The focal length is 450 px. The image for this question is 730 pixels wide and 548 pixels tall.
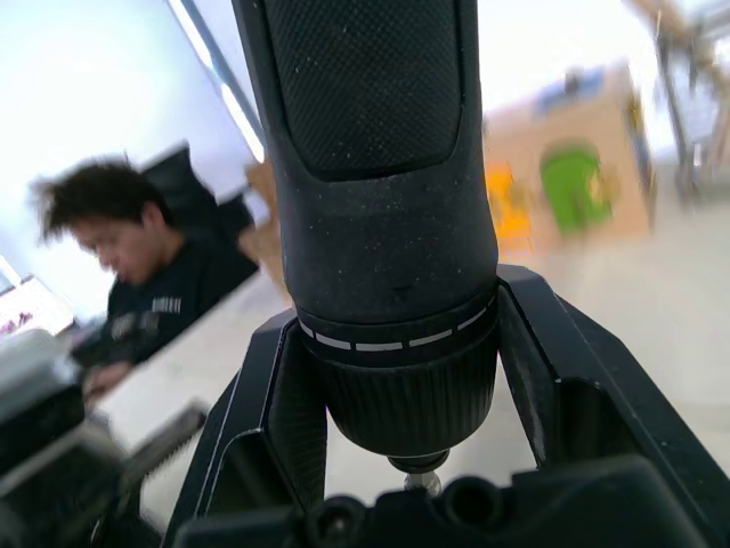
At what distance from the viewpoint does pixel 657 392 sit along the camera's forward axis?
0.061 m

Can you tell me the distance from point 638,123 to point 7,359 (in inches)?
16.27

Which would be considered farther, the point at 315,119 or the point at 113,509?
the point at 113,509

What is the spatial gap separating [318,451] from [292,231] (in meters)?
0.038

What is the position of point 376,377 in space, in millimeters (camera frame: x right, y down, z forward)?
(2, 17, 73)

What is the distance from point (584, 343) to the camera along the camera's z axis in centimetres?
6.4

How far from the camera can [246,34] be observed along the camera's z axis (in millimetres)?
66

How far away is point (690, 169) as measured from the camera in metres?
0.331

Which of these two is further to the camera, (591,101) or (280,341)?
(591,101)

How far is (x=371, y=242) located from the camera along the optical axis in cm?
6.5

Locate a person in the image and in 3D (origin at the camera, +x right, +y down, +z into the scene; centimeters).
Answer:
(126,263), at (-51.5, -1.7, 95.3)

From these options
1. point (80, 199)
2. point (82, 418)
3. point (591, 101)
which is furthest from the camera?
point (80, 199)

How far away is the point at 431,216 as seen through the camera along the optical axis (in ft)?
0.215

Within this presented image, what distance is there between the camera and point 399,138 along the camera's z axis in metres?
0.061

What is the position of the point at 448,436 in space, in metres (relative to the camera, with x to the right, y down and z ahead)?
(0.016, 0.031, 0.084)

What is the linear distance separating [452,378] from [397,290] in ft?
0.067

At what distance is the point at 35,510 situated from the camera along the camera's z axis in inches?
6.00
